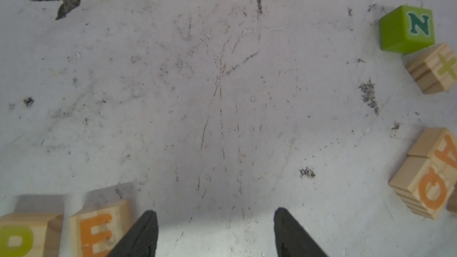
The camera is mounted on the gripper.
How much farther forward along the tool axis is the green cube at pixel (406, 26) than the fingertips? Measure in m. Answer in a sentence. The green cube at pixel (406, 26) lies ahead of the gripper tips, along the gripper axis, by 0.102 m.
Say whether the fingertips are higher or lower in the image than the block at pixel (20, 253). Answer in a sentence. The fingertips are higher in the image.
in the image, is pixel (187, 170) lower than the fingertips No.
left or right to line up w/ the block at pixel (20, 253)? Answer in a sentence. The side of the gripper that the block at pixel (20, 253) is on is the left.
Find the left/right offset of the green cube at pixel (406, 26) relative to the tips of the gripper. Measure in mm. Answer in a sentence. To line the gripper up with the green cube at pixel (406, 26), it needs to move 152 mm right.
